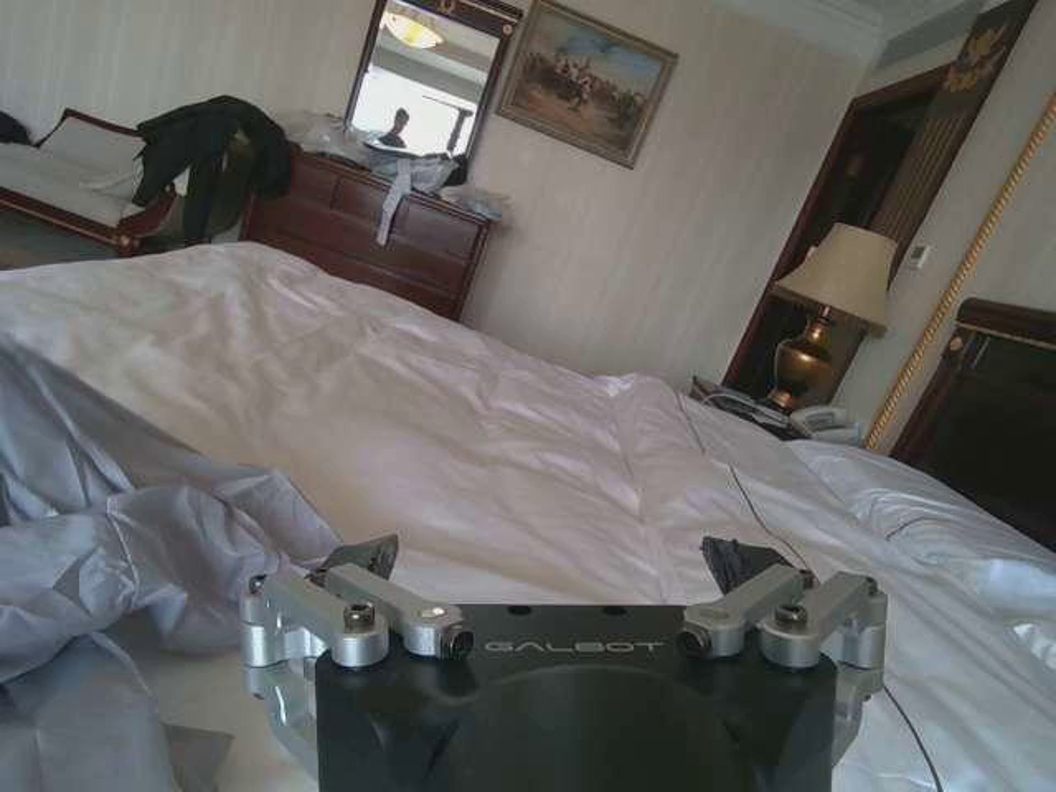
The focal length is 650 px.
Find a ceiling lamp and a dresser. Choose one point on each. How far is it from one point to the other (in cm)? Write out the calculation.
Ceiling lamp: pixel (416, 33), depth ≈ 333.2 cm
Dresser: pixel (324, 221), depth ≈ 318.1 cm
Gap in the image plane ≈ 111.1 cm
Depth gap = 333.2 − 318.1 = 15.1 cm
Total distance = √(gap in the image plane² + depth gap²) = √(111.1² + 15.1²) = 112.1 cm
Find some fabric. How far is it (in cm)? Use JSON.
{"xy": [530, 479], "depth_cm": 90.8}
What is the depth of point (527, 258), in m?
3.693
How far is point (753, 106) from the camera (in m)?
3.452
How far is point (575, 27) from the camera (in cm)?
335.0
